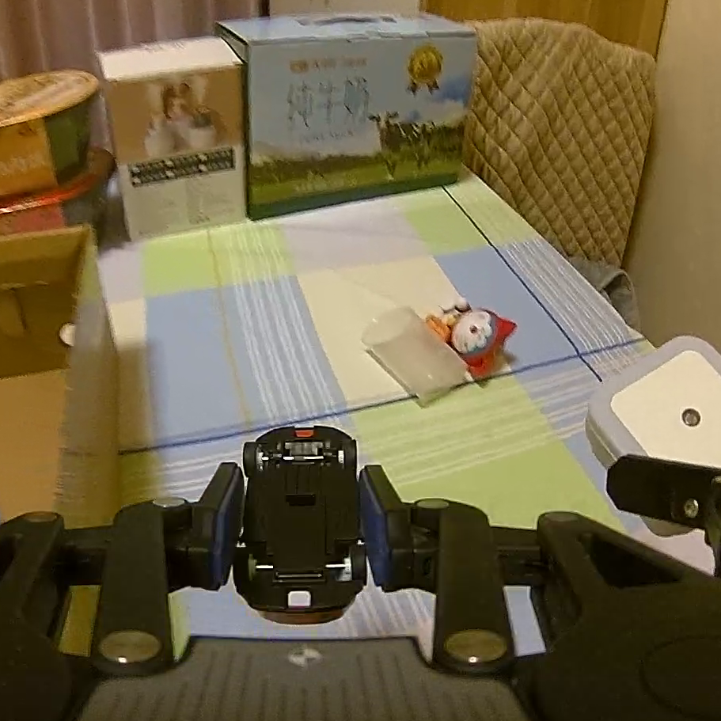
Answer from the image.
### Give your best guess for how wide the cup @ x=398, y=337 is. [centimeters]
4.7 centimeters

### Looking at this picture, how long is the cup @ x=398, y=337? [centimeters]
8.1 centimeters

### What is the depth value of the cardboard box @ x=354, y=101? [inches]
23.2 inches

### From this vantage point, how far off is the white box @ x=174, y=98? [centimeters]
52.2 centimeters

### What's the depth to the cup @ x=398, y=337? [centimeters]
46.8 centimeters

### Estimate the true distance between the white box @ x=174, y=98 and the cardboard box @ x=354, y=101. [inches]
7.5 inches

